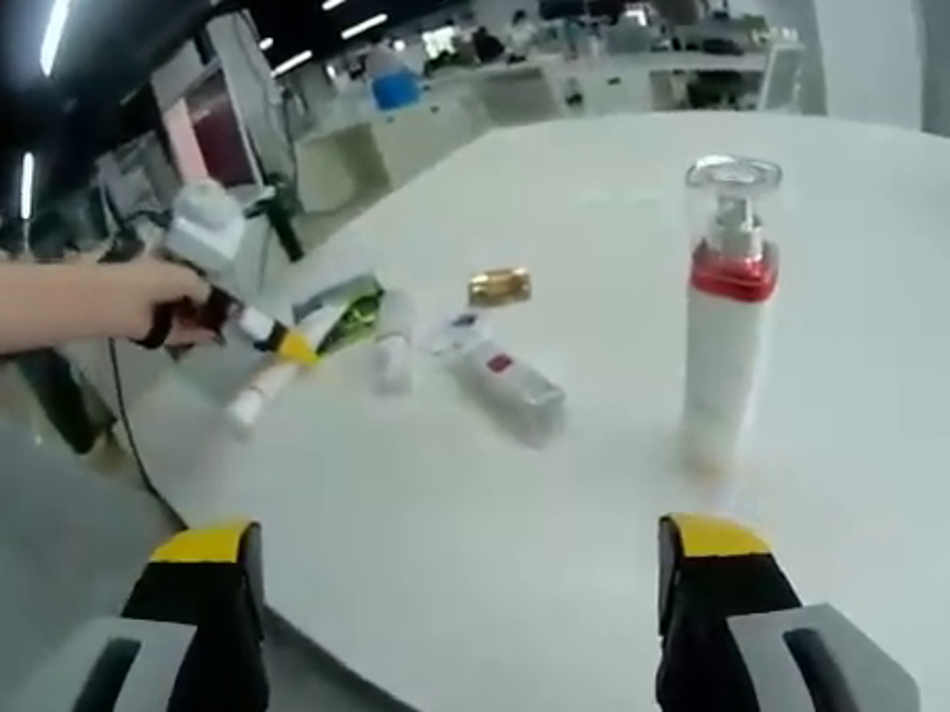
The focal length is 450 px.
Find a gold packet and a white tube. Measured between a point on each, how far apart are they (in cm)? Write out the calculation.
Gold packet: at (499, 284), depth ~ 45.7 cm
White tube: at (261, 395), depth ~ 38.6 cm
Difference in the image plane ~ 25.1 cm
Depth difference = 45.7 - 38.6 = 7.1 cm
Distance = sqrt(difference in the image plane**2 + depth difference**2) = sqrt(25.1**2 + 7.1**2) = 26.1 cm
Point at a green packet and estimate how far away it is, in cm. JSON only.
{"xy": [352, 318], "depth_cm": 48.6}
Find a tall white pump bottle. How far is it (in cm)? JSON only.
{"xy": [726, 320], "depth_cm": 16.1}
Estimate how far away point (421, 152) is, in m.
2.798
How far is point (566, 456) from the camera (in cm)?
26.4
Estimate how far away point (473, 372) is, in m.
0.358
